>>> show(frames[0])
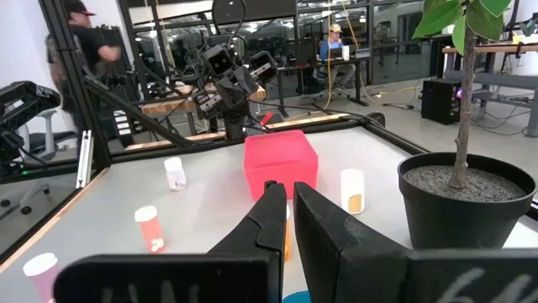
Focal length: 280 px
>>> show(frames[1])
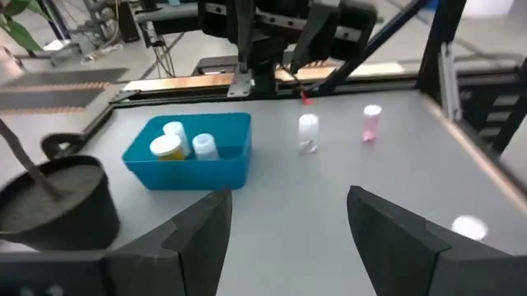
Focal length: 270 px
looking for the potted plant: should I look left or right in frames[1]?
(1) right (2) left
2

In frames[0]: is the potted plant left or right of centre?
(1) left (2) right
2

